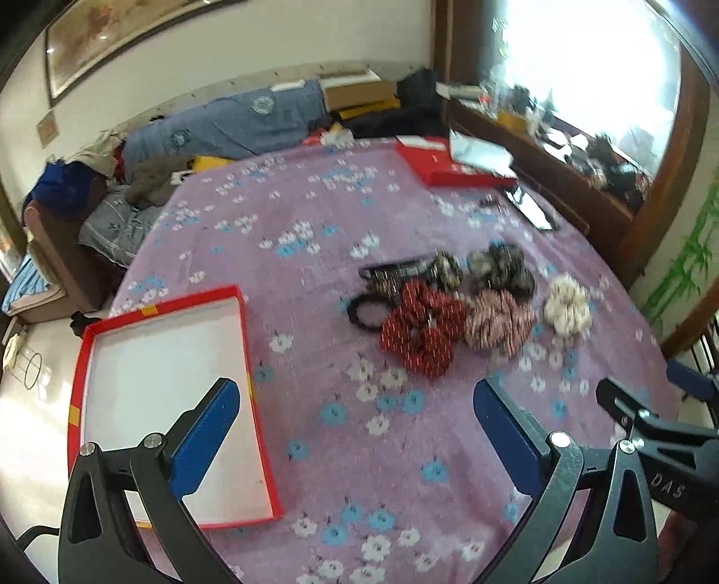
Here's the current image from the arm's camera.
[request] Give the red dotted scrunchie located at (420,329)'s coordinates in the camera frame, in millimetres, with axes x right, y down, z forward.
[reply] (65, 30, 282)
